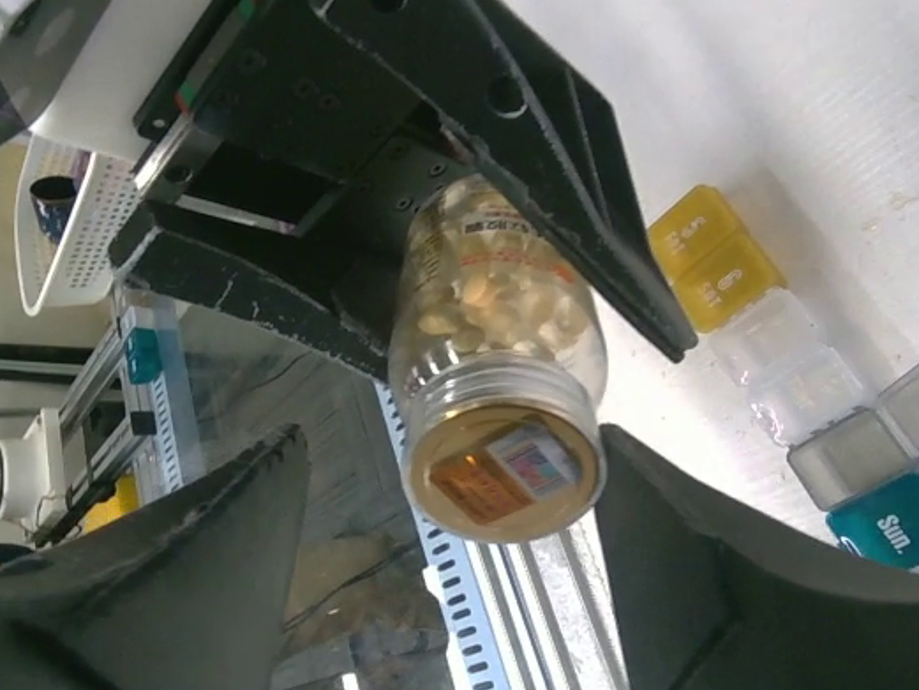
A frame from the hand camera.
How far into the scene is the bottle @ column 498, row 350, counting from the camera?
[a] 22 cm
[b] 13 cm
[b] 13 cm
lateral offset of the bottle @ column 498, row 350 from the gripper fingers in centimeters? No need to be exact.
1 cm to the right
